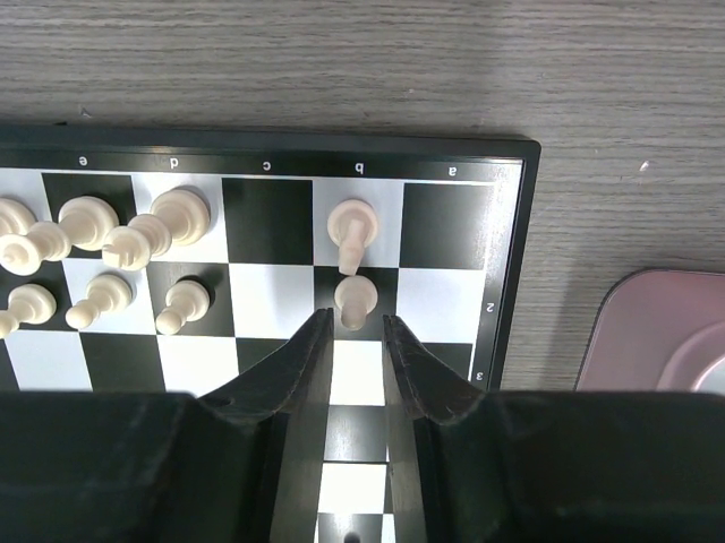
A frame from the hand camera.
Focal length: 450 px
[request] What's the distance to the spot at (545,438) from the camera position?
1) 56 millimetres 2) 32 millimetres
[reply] 2
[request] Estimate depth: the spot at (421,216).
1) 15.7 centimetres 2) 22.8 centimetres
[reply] 1
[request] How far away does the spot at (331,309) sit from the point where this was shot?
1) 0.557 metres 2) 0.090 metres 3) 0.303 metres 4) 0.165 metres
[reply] 4
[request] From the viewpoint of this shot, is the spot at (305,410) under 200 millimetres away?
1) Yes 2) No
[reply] 1
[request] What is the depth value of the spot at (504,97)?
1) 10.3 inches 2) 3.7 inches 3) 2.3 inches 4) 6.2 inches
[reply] 4
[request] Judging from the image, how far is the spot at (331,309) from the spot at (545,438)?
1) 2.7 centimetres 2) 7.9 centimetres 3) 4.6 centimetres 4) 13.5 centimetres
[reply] 4
